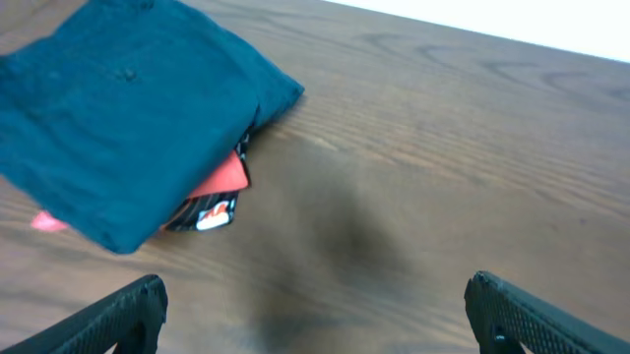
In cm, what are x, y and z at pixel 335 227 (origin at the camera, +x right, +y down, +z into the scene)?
(1.8, 5.1, 32.7)

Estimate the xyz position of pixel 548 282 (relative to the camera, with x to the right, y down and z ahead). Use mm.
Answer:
(227, 103, 311)

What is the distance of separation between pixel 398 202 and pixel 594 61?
0.48 meters

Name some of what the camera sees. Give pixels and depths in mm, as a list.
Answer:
- black printed garment (201,212): 315 mm
- red garment (221,179): 314 mm

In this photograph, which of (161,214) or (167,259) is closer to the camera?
(161,214)

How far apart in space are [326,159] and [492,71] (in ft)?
1.08

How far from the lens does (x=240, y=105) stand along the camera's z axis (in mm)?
306

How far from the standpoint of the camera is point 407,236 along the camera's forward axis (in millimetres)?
328

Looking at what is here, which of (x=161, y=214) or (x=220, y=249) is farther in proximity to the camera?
(x=220, y=249)

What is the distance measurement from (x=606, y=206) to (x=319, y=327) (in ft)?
1.19

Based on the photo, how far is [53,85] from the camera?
10.85 inches

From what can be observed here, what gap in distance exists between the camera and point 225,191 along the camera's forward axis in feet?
1.07

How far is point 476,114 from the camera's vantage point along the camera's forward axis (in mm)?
442

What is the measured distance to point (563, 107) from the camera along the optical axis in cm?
46.6

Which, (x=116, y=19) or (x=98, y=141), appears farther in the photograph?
(x=116, y=19)

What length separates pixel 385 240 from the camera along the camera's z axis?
32.4cm

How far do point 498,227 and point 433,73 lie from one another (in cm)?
26.0

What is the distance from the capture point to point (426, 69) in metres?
0.49
